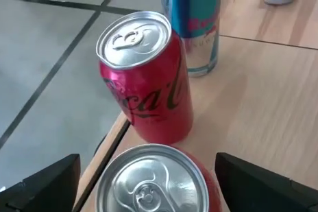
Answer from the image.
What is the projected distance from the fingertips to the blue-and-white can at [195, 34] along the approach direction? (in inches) About 5.2 in, forward only.
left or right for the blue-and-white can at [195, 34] The blue-and-white can at [195, 34]? right.
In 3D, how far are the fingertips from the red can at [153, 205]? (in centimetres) Roughly 3.0 cm.
